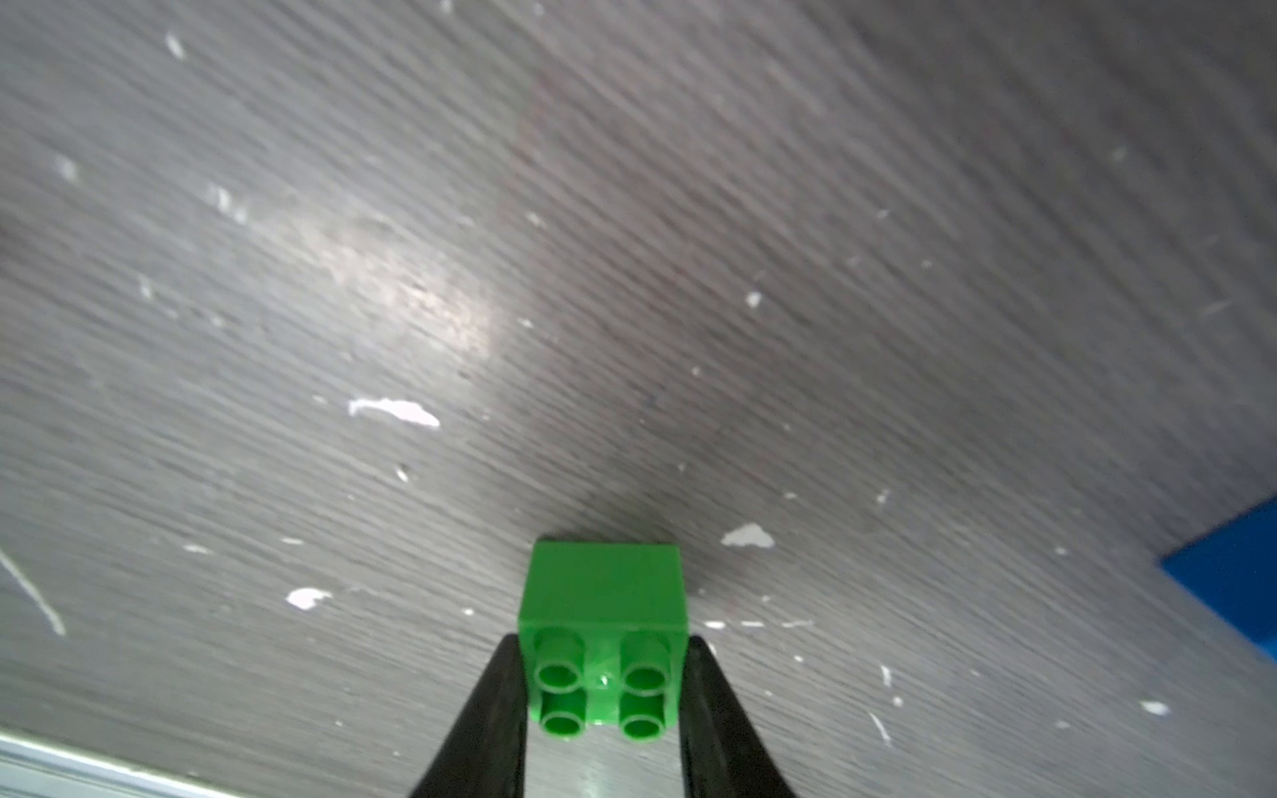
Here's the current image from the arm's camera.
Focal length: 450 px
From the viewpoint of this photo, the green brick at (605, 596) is 9 centimetres away.
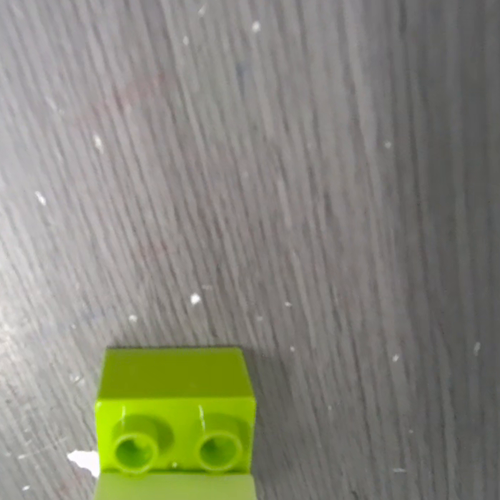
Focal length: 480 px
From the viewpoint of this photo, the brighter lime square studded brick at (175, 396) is 9 centimetres away.
